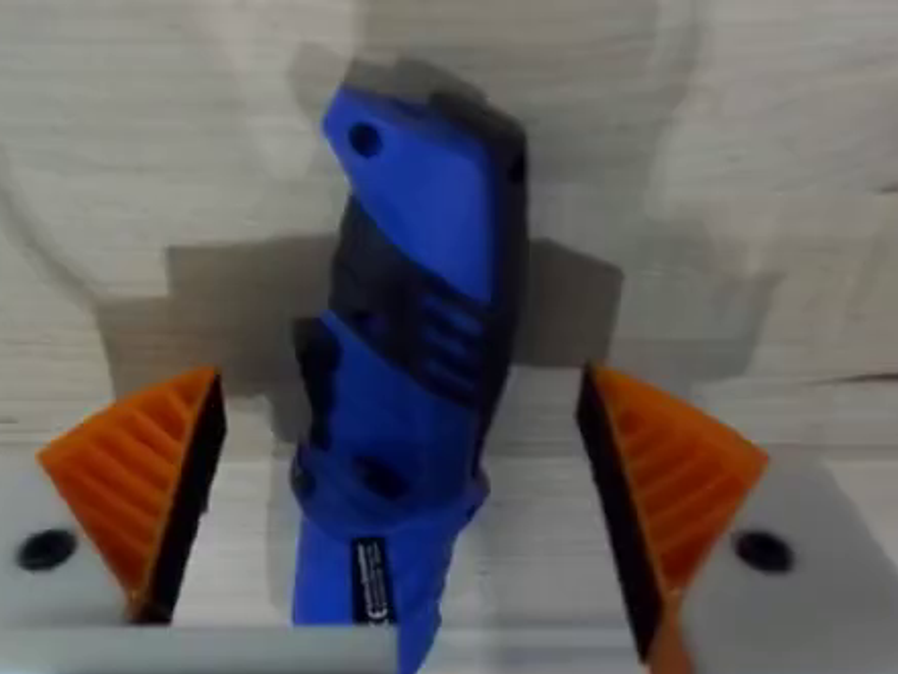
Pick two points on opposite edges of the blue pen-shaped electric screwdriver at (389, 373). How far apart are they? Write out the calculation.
Real size ≈ 5.0 cm
Edge pixels: (299, 362), (501, 388)
Apparent size = √((501 - 299)² + (388 - 362)²) = 204 px
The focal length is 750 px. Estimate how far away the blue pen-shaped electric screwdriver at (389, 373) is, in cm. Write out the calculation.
Distance from the camera = focal length · real size / apparent size = 750 · 5.0 / 204 = 18.4 cm
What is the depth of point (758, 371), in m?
0.23
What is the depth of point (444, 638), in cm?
29.0
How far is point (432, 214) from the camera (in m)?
0.15
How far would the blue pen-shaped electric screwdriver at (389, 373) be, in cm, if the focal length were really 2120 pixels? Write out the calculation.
Distance from the camera = focal length · real size / apparent size = 2120 · 5.0 / 204 = 52.0 cm
